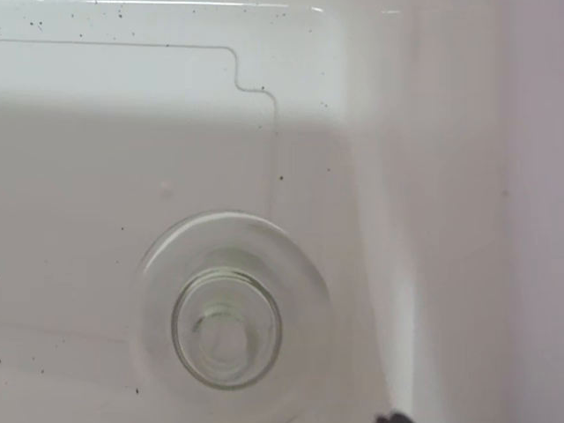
point (x=101, y=289) depth value: 28 centimetres
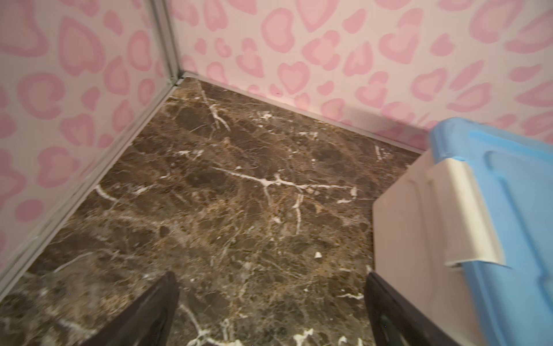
point (x=430, y=69) depth value: 36 centimetres
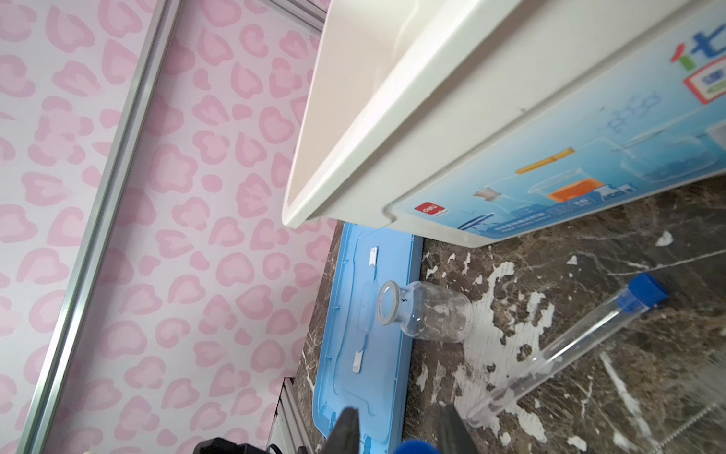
point (x=679, y=63) depth value: 9 centimetres
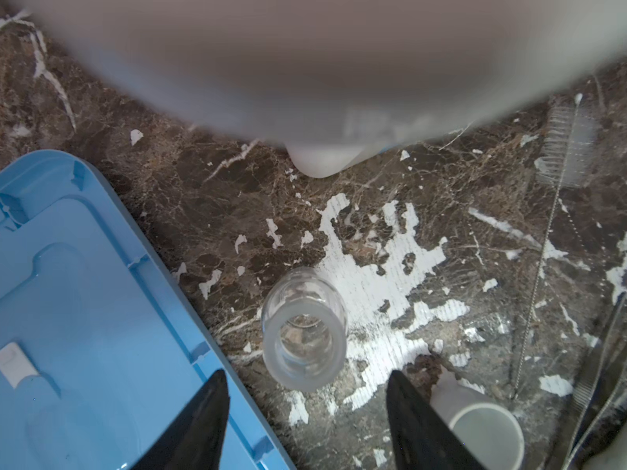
point (x=116, y=356) depth value: 18 centimetres
